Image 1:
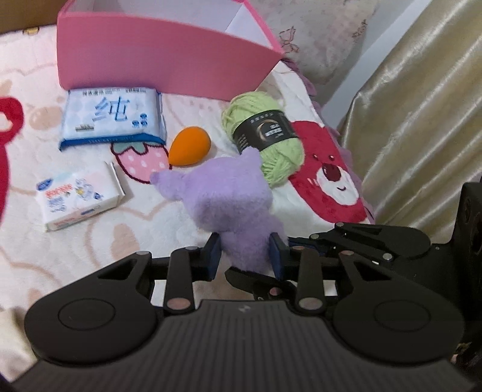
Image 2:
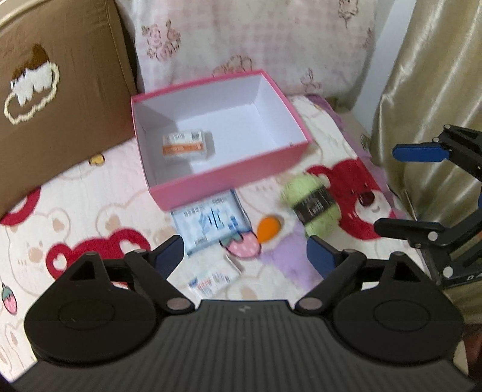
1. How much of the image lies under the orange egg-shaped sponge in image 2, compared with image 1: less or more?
less
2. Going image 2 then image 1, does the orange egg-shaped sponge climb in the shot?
yes
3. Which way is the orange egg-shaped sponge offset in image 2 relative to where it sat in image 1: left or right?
right
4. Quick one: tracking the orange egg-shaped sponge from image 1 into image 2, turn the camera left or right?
right
